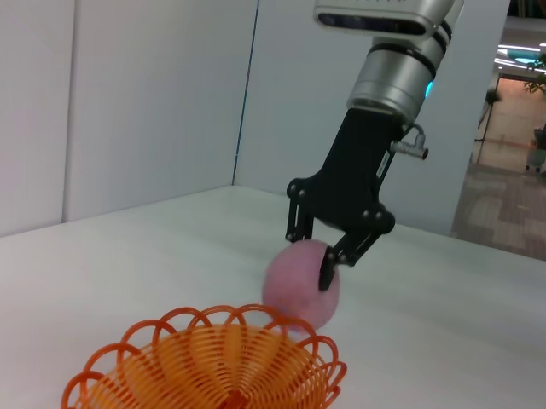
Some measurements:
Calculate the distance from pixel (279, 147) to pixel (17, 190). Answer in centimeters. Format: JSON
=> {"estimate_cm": 51}
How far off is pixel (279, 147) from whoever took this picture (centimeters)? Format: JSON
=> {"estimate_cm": 95}
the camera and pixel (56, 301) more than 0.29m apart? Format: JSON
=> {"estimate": true}
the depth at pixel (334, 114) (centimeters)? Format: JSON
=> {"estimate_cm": 91}
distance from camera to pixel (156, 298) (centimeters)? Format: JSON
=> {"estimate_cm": 45}
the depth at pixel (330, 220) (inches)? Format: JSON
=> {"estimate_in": 15}
